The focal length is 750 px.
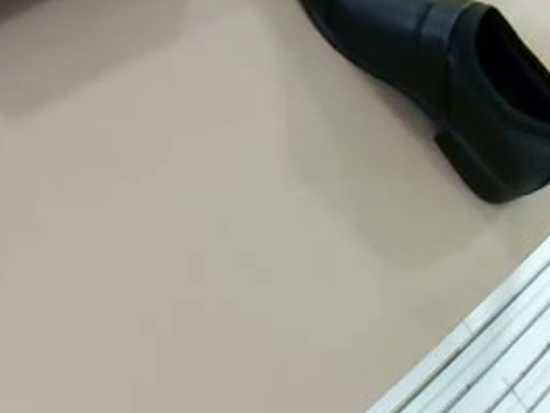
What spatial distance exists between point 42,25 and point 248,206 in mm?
184

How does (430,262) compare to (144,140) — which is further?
(430,262)

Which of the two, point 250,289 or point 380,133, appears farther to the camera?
point 380,133

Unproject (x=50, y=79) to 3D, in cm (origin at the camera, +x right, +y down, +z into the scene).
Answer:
(-14.3, -8.4, 46.8)

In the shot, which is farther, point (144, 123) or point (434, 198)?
point (434, 198)

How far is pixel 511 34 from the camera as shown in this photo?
1.633ft

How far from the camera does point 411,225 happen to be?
0.523 m

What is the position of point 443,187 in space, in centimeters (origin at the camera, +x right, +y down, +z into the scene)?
(12.3, -1.5, 54.4)

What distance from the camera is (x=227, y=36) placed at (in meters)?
0.525

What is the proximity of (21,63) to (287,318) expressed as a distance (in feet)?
0.778

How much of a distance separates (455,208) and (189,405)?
244 mm

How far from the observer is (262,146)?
1.651ft

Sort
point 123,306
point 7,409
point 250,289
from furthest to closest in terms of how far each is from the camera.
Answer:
point 250,289, point 123,306, point 7,409

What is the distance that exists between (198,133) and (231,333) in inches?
5.20

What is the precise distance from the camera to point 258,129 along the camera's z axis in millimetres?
507

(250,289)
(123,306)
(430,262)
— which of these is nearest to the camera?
(123,306)

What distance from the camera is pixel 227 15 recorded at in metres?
0.531

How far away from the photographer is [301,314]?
47.2 centimetres

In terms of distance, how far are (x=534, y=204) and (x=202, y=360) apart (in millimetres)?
296

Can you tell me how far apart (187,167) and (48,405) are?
17.3cm

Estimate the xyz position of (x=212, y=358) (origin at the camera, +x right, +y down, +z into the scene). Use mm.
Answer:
(-37, 90, 443)

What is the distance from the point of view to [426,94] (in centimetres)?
51.3

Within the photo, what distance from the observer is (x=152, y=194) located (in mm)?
465
